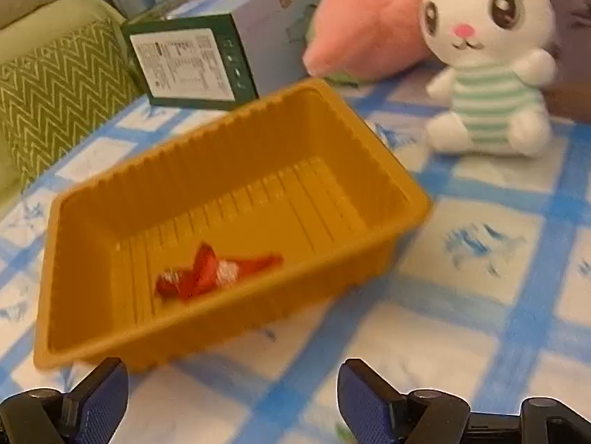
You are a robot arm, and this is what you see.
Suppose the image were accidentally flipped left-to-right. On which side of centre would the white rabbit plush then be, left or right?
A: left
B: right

A

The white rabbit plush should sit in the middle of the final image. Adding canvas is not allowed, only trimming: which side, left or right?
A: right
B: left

B

